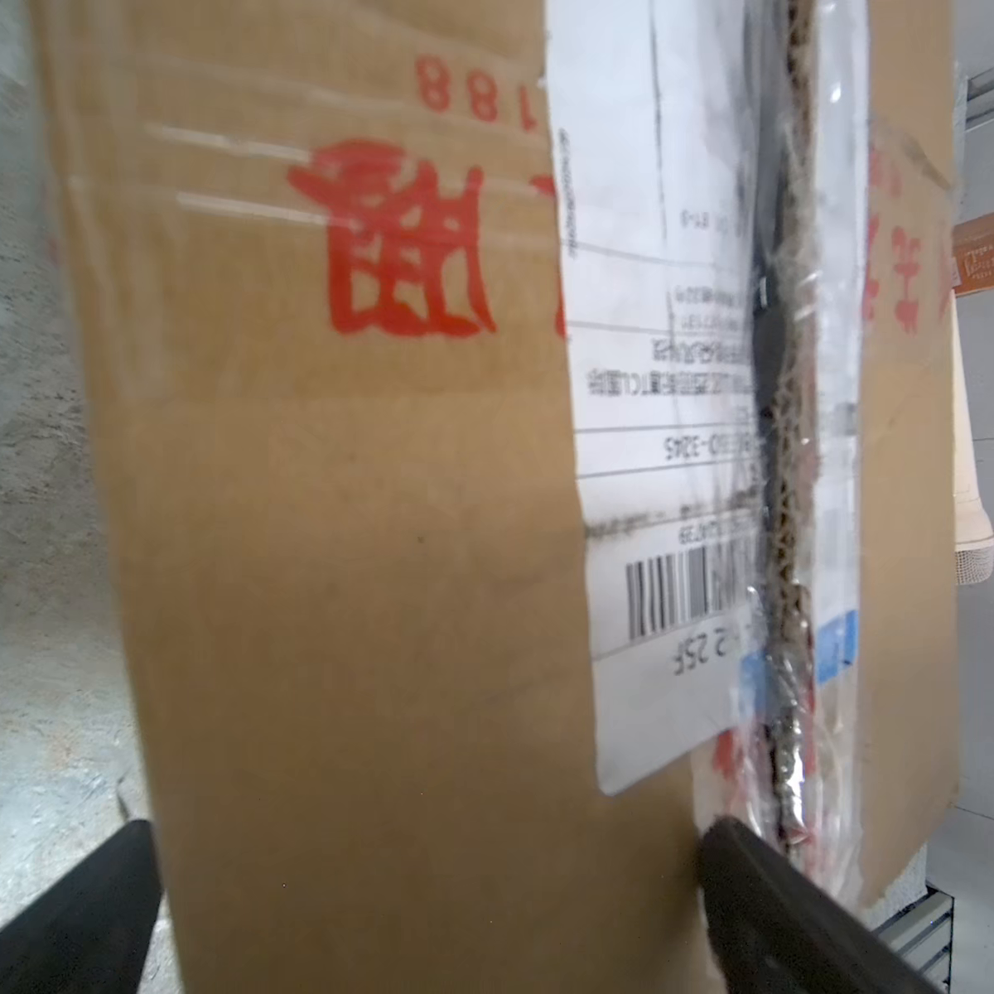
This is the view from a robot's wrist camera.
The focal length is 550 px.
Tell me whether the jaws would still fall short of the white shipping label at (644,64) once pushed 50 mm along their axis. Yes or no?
no
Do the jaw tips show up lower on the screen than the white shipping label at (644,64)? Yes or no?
Yes.
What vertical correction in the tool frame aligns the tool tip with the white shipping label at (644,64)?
You'd move 108 mm up.
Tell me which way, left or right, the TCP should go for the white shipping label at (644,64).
Right, no doubt.
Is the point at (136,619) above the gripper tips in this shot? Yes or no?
Yes.
